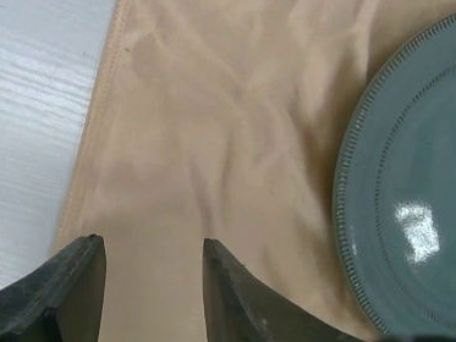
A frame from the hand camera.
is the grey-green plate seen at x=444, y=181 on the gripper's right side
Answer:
yep
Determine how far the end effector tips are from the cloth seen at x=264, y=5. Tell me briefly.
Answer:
7 in from the fingertips.
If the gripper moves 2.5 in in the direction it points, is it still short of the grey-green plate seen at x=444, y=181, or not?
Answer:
yep
